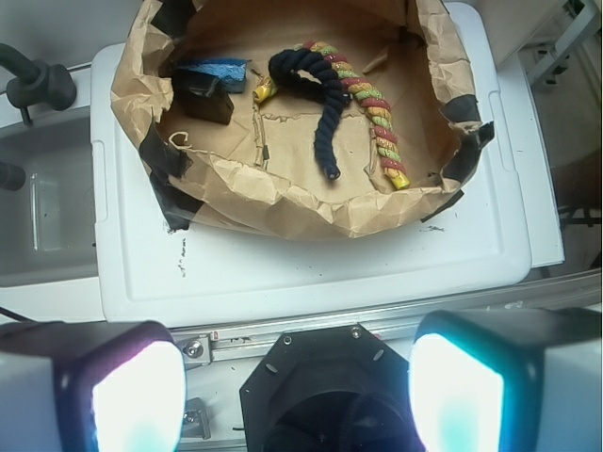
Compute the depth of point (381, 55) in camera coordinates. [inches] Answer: I'd say 12.0 inches.
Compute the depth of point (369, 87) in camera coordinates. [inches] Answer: I'd say 11.6 inches.
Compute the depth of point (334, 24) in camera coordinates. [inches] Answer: I'd say 12.2 inches.
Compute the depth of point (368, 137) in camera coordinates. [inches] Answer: I'd say 11.8 inches.
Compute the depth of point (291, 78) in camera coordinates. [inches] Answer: I'd say 11.5 inches.
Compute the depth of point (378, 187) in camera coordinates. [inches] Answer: I'd say 11.5 inches.
